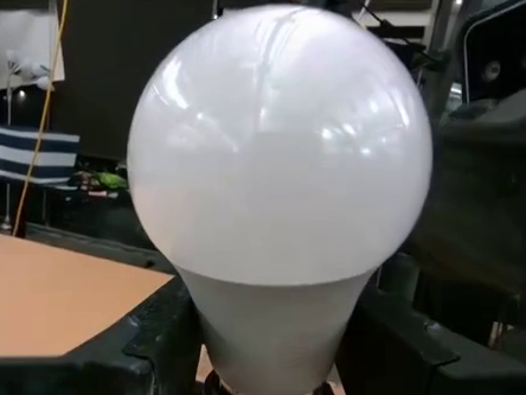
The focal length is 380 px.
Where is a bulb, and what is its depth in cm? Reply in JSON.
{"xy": [278, 148], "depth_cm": 5.7}
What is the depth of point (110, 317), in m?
0.59
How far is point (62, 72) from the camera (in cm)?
341.7
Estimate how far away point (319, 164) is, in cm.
5.7
